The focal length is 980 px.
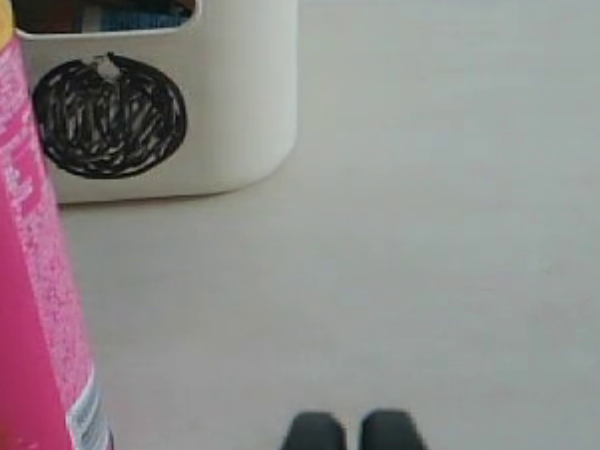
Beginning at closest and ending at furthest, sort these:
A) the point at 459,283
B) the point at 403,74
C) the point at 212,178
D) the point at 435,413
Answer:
the point at 435,413 < the point at 459,283 < the point at 212,178 < the point at 403,74

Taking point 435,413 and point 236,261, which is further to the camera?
point 236,261

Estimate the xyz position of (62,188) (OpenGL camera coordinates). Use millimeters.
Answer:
(-110, 17, -467)

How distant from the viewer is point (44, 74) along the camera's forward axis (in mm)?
425

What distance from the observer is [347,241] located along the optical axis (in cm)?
44.3

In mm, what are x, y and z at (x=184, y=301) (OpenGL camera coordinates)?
(-48, -32, -416)

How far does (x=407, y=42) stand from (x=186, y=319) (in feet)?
0.887

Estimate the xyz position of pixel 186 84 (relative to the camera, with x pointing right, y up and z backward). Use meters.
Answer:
(-0.049, 0.061, -0.433)

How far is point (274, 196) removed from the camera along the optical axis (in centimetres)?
47.5

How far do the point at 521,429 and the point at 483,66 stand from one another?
0.923ft

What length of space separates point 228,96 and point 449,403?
0.564ft

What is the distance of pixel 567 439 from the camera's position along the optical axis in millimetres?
343

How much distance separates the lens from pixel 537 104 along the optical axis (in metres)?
0.533

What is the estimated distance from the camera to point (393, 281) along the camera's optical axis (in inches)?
16.46

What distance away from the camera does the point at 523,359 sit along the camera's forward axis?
1.234 ft

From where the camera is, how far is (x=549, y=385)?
364mm

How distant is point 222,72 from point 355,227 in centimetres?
9.2

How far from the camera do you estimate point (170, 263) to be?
0.437 metres

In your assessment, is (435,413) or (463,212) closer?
(435,413)

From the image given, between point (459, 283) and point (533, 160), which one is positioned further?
point (533, 160)

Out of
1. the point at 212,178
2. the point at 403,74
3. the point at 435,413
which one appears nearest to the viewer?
the point at 435,413

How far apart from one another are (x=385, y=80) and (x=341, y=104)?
0.118 ft

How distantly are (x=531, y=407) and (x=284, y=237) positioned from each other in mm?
144
